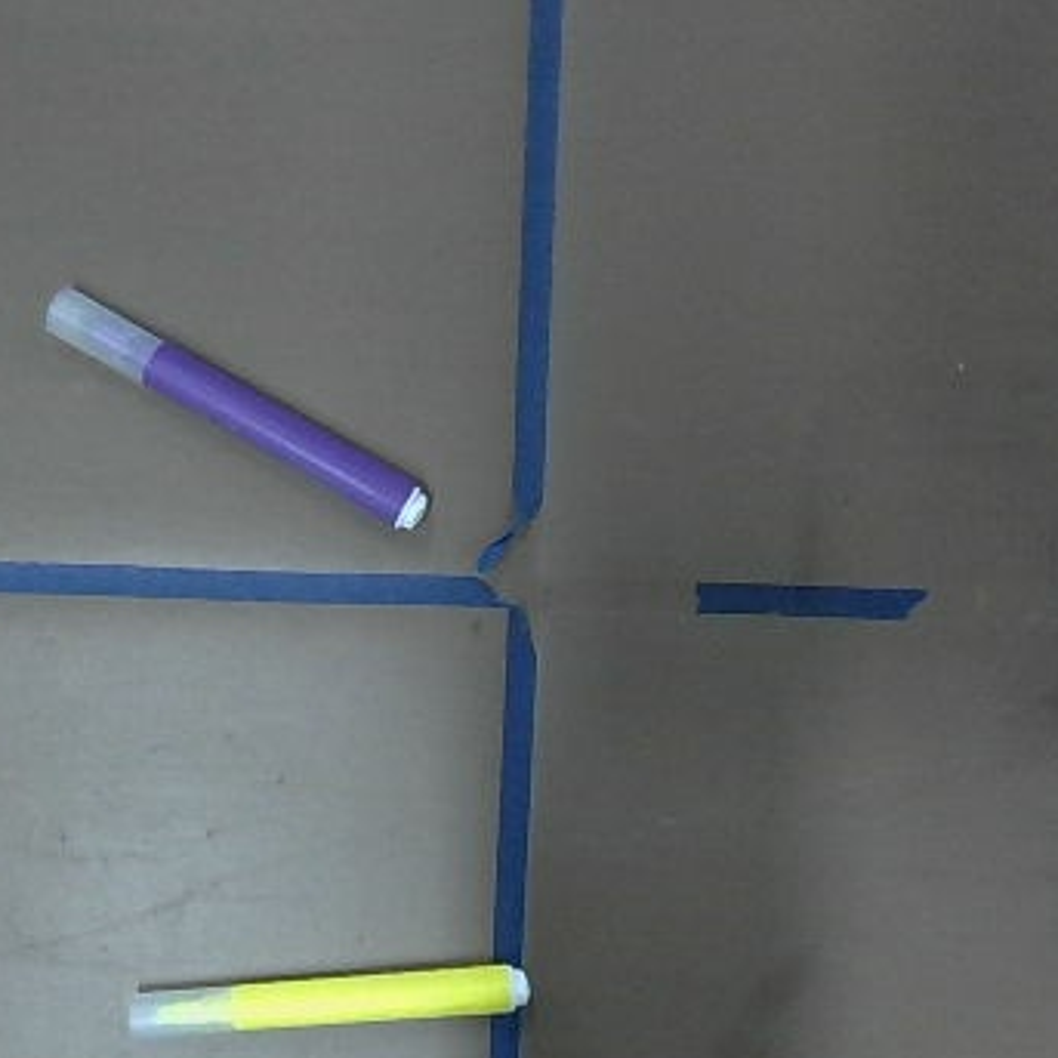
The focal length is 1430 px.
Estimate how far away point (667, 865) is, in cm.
47.5
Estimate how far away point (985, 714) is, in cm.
46.6
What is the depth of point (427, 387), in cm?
45.8
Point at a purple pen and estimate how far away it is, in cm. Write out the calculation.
Pixel: (84, 325)
Endpoints: (50, 303), (424, 513)
Size in pixels = sqrt((424 - 50)^2 + (513 - 303)^2) = 429 px
Physical size ≈ 13.6 cm
Depth = focal length * physical size / size in pixels = 1430 * 13.6 / 429 = 45.3 cm
